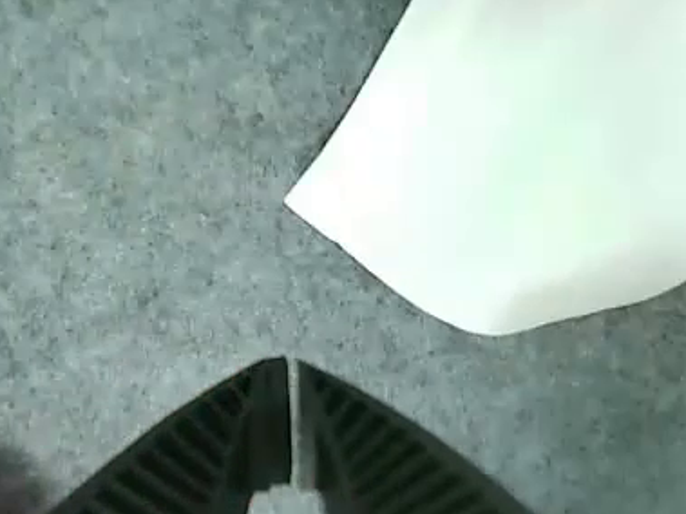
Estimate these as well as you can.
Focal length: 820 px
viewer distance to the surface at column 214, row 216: 21.2 cm
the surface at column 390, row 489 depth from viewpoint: 10.2 cm
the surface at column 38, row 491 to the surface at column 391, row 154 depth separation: 3.2 cm
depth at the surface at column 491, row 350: 22.4 cm
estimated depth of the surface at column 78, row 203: 21.0 cm
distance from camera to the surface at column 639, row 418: 23.1 cm
